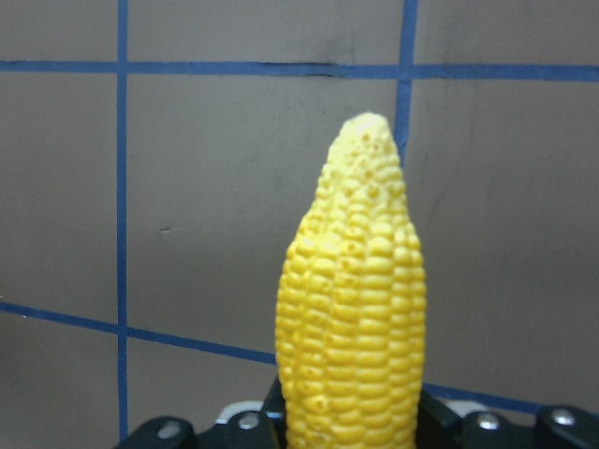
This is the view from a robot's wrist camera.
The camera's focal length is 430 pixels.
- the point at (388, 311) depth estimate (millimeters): 119
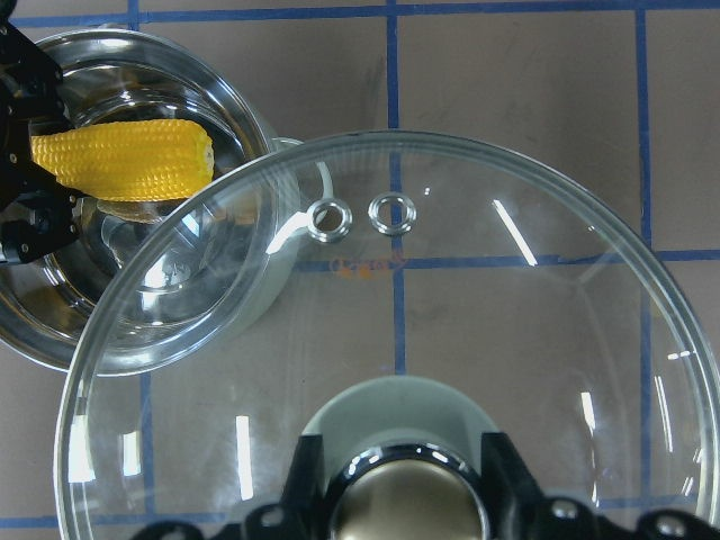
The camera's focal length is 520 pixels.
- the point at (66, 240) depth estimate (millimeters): 316
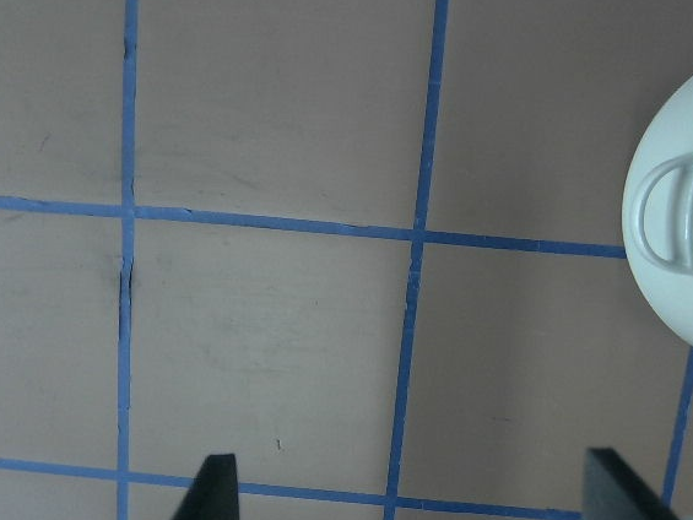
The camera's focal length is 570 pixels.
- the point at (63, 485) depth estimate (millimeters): 520
